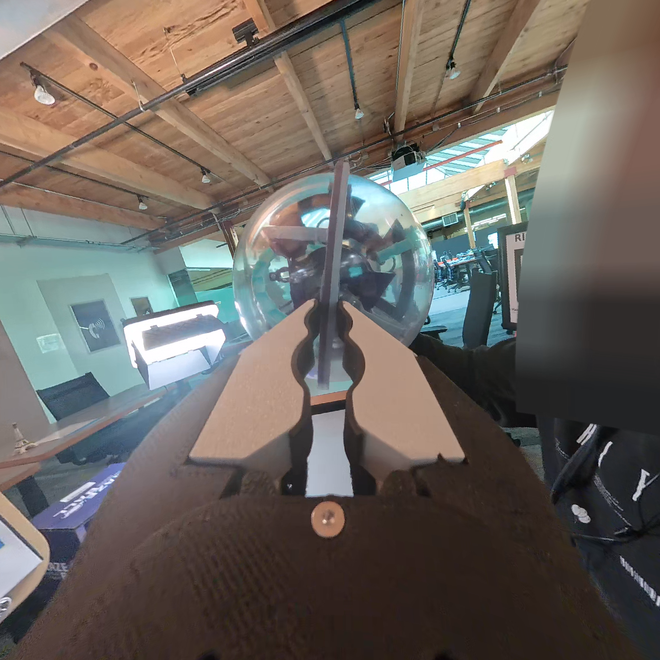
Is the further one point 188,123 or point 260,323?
point 188,123

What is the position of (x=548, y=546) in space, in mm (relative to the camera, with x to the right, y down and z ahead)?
(40, 39, 50)

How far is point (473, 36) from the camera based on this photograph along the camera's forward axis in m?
3.238

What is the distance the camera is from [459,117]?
464.5cm

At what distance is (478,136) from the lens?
472.9cm

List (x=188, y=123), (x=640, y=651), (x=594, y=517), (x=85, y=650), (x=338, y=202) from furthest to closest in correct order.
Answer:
(x=188, y=123), (x=594, y=517), (x=640, y=651), (x=338, y=202), (x=85, y=650)

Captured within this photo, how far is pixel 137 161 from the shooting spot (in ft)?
12.290

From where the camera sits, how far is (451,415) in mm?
75

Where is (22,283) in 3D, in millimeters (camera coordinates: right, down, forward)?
(-4285, -645, 3864)

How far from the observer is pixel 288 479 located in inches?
20.81

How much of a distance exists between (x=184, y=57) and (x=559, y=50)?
191.54 inches

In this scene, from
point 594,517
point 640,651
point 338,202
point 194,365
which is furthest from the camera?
point 194,365

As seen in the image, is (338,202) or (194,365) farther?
(194,365)

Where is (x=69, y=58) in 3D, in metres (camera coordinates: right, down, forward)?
(-2.108, -2.194, 2.242)

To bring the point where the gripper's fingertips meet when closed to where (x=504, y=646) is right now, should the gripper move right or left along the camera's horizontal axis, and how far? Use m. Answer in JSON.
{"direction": "right", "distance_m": 0.024}

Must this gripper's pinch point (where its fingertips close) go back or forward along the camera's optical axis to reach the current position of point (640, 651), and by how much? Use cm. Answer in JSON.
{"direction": "forward", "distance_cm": 7.6}

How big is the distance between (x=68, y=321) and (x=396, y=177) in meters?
5.752

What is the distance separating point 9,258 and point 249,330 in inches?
225.07

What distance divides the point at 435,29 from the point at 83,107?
3695mm

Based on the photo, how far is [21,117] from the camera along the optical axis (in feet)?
8.474

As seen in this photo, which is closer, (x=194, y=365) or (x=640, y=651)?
(x=640, y=651)

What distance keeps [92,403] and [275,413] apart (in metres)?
3.113

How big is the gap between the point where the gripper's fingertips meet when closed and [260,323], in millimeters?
46

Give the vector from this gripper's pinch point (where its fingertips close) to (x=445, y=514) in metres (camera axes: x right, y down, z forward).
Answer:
(0.021, 0.049, -0.101)

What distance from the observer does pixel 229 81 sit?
289.2 cm

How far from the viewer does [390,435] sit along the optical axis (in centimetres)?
6.9

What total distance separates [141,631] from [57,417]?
9.780ft
